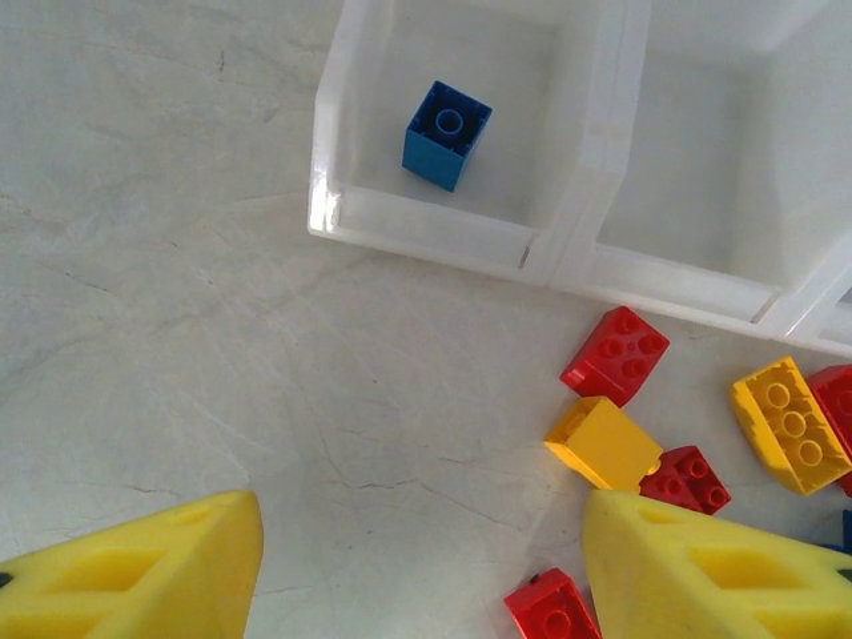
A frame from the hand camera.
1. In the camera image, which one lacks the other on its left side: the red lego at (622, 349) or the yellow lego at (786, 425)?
The red lego
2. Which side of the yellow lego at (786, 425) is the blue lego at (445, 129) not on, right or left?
Right
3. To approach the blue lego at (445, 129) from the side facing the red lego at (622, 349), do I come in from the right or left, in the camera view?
Right
